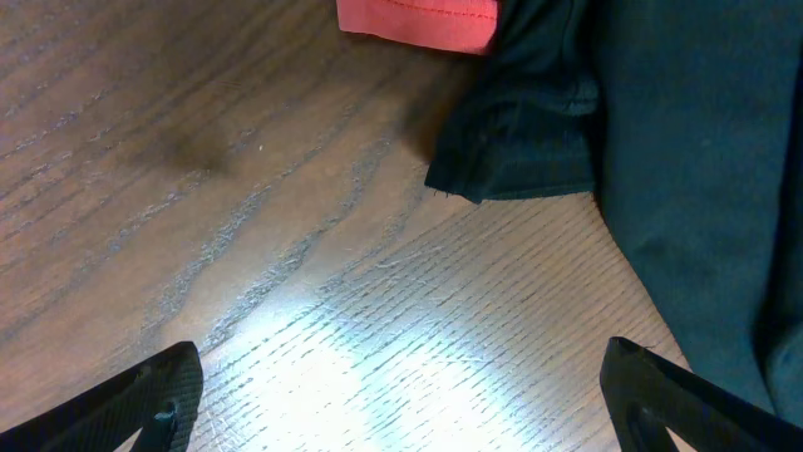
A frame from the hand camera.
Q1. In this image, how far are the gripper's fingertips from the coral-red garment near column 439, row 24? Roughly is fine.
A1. 0.11 meters

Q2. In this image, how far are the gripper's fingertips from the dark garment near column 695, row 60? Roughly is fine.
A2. 0.15 meters

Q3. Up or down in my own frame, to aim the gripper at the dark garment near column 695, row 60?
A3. up

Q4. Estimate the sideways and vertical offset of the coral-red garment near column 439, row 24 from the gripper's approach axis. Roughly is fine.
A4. right 0.01 meters, up 0.08 meters

